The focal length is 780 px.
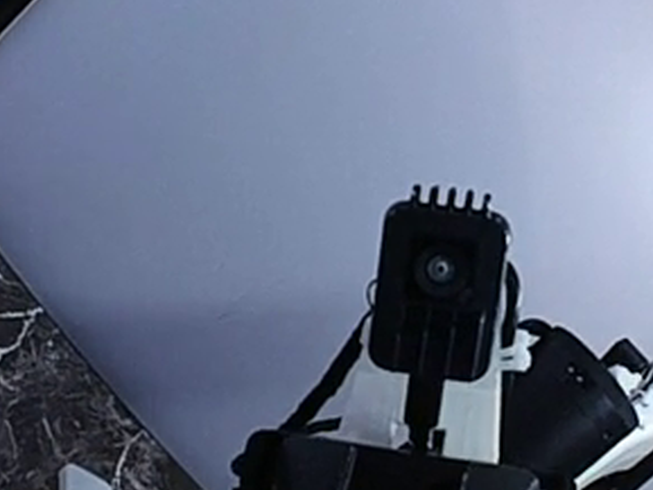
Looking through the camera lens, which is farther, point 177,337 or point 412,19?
point 177,337

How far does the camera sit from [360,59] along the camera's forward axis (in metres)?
0.835

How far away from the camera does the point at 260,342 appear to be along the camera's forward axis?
34.60 inches

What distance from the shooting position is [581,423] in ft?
0.942

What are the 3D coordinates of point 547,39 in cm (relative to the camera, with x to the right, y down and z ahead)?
(24.4, -22.2, 80.5)

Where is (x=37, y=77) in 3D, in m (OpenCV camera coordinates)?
(-0.355, -0.196, 0.888)

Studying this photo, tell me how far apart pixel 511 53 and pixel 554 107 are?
0.250 feet

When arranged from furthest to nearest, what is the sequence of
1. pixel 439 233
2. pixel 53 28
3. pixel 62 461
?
pixel 53 28 → pixel 62 461 → pixel 439 233

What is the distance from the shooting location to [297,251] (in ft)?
2.837

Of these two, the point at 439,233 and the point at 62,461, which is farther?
the point at 62,461

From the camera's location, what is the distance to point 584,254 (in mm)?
825

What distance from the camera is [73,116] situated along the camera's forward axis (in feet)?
2.906

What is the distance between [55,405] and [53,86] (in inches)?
15.29

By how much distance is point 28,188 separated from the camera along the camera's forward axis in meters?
0.901

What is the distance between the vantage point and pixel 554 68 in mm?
808

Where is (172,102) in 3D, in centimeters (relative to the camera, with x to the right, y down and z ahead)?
(-17.7, -16.1, 86.8)

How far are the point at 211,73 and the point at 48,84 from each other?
0.686 ft

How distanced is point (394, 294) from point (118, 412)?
65.8 cm

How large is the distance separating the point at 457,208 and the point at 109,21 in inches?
29.83

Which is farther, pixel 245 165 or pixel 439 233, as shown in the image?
pixel 245 165

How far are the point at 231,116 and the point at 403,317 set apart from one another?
67.1 cm

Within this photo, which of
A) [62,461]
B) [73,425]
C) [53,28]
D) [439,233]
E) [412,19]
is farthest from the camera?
[53,28]

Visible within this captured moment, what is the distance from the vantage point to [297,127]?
85.2 centimetres
